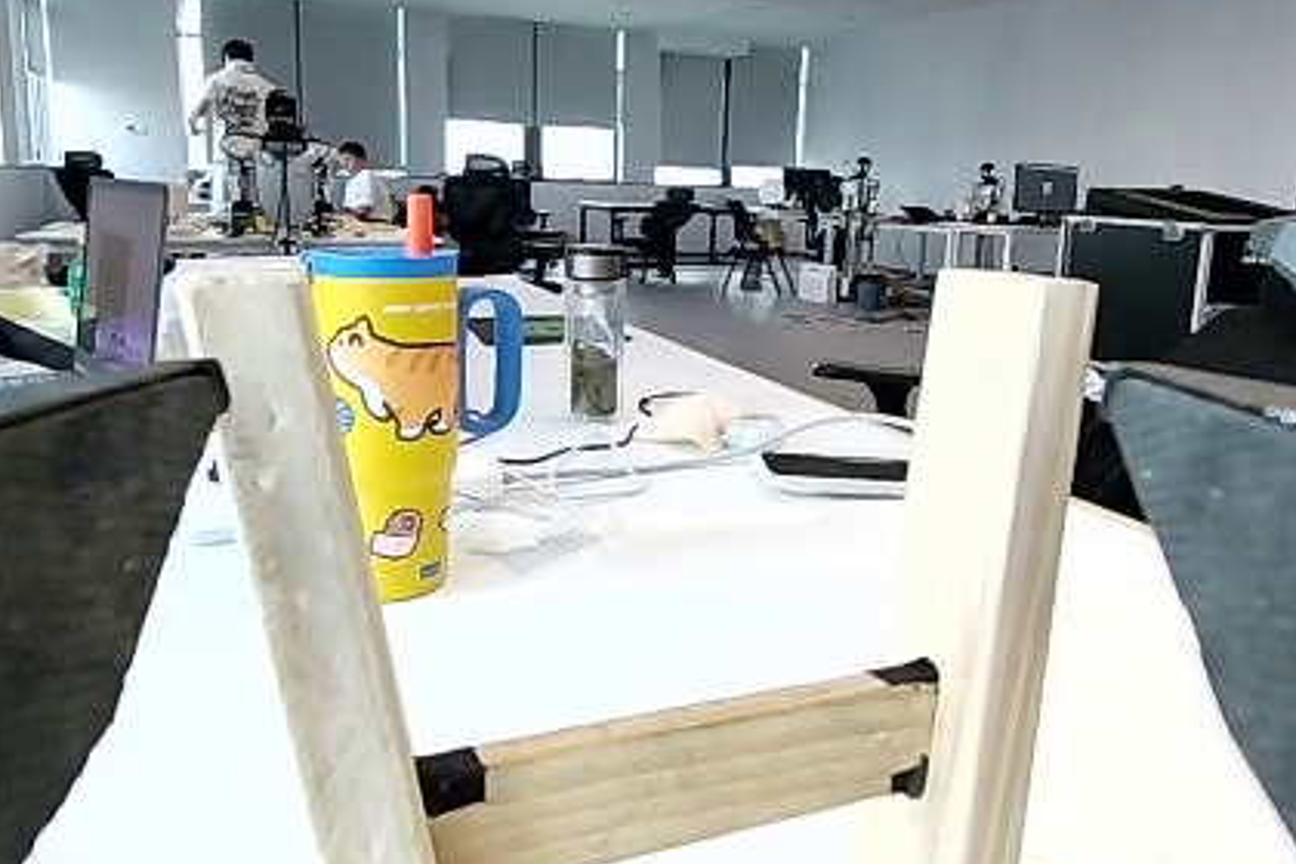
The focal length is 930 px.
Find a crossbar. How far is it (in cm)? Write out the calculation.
Position in the image: (677, 766)
Edges: (674, 708), (701, 841)
Apparent span = sqrt((701 - 674)^2 + (841 - 708)^2) = 136 px
Actual span: about 2.7 cm
Depth = focal length * actual span / apparent span = 930 * 2.7 / 136 = 18.5 cm
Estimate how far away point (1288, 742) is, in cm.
6.3
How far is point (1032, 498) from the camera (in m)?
0.20
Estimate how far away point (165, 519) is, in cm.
7.9
